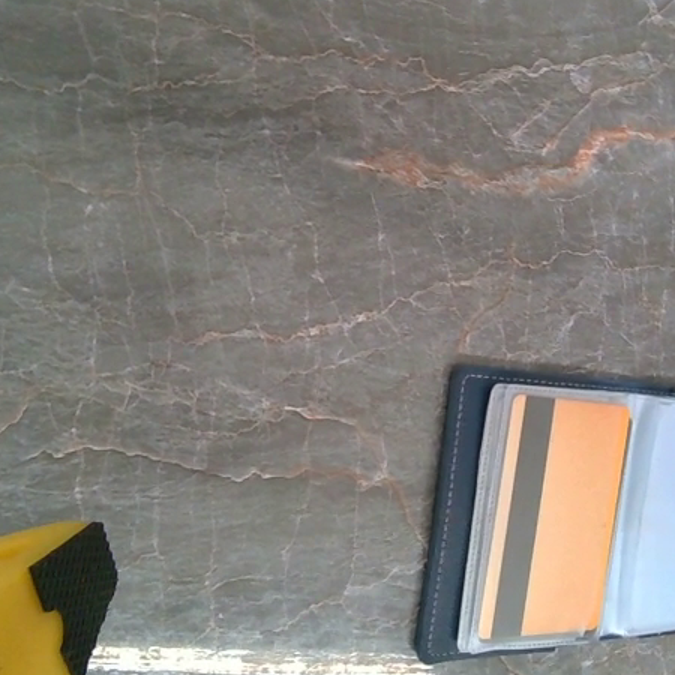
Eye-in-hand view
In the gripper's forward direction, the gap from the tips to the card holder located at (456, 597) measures 7.5 centimetres.
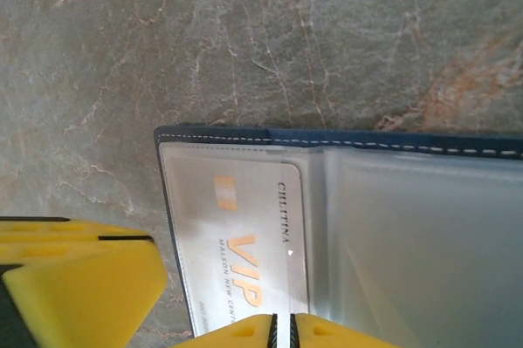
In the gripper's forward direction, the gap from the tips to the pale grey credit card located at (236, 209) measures 2.5 centimetres.
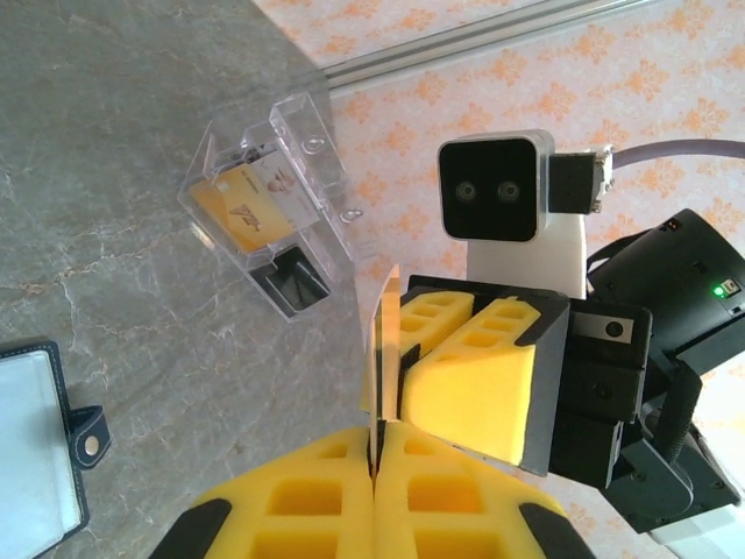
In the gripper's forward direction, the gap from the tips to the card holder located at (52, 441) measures 10.2 centimetres.
